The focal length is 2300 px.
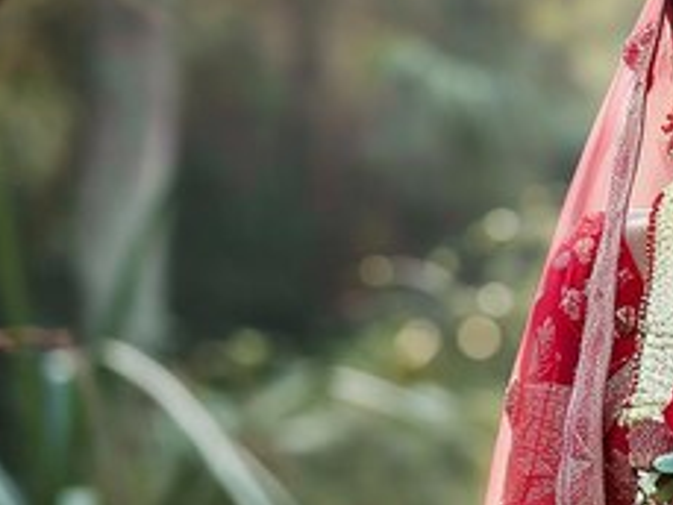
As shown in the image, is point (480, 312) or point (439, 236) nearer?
point (480, 312)

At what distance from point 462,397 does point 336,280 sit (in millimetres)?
4992

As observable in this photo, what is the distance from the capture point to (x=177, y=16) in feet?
31.2

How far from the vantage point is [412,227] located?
1311 cm

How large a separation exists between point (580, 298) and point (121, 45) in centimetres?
659

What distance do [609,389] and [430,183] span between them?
10.5 m

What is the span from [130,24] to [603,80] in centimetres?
403

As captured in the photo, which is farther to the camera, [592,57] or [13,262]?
[592,57]

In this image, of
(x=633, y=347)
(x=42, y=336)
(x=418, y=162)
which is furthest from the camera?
(x=418, y=162)

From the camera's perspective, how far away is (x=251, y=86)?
1307cm

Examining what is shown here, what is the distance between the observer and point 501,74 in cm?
1184

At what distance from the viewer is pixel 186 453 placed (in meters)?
5.85

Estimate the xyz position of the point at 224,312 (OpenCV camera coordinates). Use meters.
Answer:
(-0.59, 0.32, 12.44)

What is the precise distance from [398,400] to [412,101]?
541 centimetres

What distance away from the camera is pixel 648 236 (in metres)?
2.57

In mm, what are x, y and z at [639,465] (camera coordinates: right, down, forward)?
(322, 228, 2435)

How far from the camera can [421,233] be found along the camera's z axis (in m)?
13.1

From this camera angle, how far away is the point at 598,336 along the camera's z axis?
250 cm

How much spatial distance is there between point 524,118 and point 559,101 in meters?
0.46

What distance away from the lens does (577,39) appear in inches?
487

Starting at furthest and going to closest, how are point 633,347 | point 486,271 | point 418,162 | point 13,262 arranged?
1. point 418,162
2. point 486,271
3. point 13,262
4. point 633,347

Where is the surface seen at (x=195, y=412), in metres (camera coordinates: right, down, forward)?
(-0.34, 0.39, 5.66)

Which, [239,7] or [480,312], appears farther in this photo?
[239,7]
